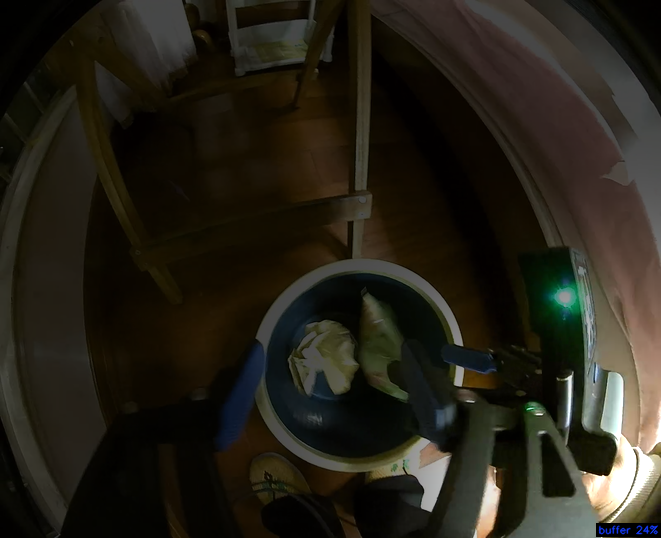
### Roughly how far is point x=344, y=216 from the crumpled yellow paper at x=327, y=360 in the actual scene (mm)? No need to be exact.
approx. 225 millimeters

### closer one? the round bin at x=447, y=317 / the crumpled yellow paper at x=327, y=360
the round bin

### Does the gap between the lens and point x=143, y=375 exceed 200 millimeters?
yes

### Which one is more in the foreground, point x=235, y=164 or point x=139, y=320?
point x=139, y=320

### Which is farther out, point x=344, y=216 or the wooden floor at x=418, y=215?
the wooden floor at x=418, y=215

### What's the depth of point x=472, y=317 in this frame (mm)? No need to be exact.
approx. 537 millimeters

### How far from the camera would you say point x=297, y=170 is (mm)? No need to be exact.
approx. 578 millimeters

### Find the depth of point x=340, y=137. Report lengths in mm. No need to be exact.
approx. 618 millimeters

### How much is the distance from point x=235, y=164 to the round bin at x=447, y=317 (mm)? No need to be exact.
approx. 582 millimeters

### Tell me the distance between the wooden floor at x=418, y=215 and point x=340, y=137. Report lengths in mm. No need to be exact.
approx. 297 millimeters

